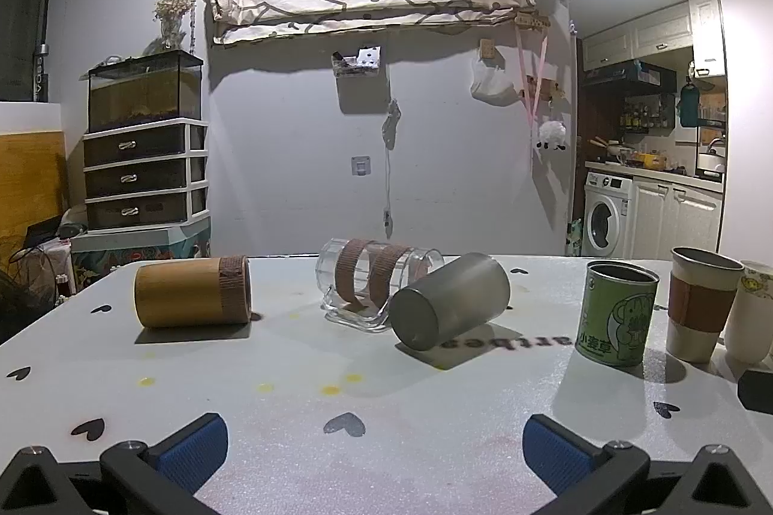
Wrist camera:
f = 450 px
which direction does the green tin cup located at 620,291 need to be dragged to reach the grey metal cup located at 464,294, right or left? left
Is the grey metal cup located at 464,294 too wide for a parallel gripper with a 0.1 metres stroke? nope
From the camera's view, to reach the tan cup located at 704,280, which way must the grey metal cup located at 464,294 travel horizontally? right
